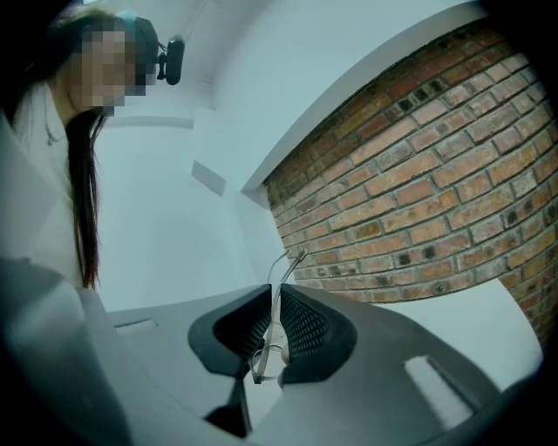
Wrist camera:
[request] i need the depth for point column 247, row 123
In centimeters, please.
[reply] 55.7 cm
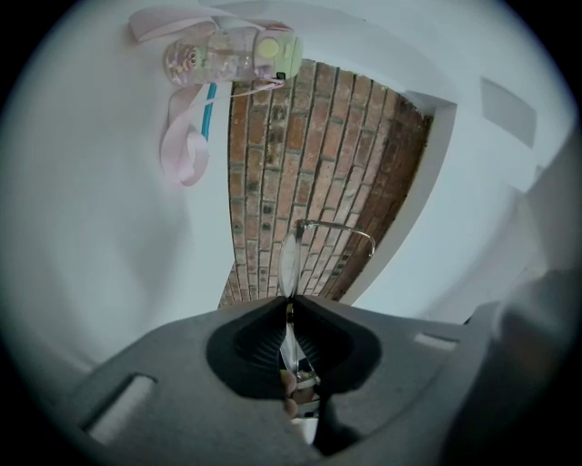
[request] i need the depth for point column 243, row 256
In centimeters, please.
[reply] 64.6 cm
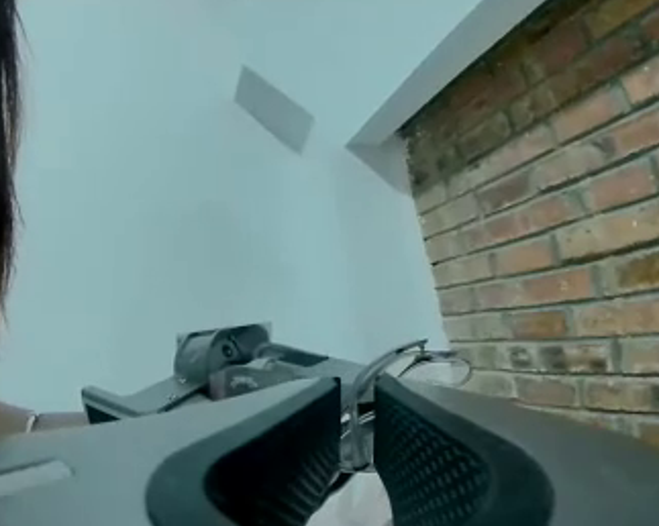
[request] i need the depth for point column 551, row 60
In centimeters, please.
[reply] 35.2 cm
